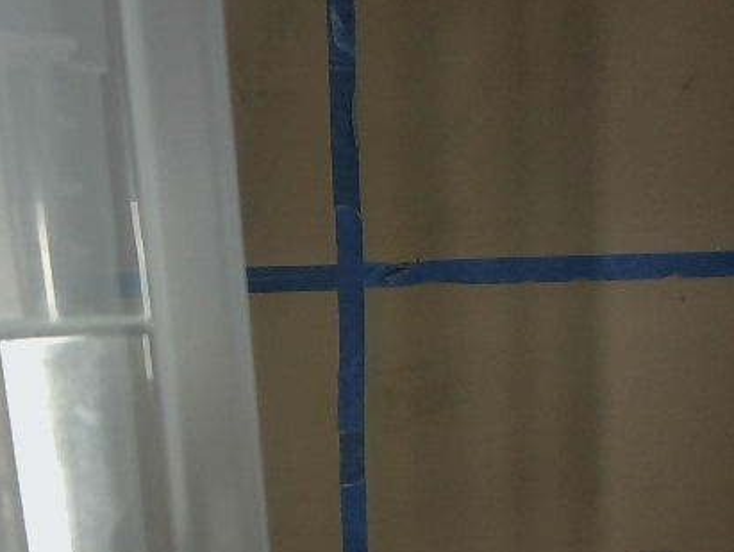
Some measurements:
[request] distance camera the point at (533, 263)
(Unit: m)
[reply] About 0.316 m
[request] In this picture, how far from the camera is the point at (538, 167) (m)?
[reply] About 0.310 m
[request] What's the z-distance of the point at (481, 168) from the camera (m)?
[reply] About 0.309 m
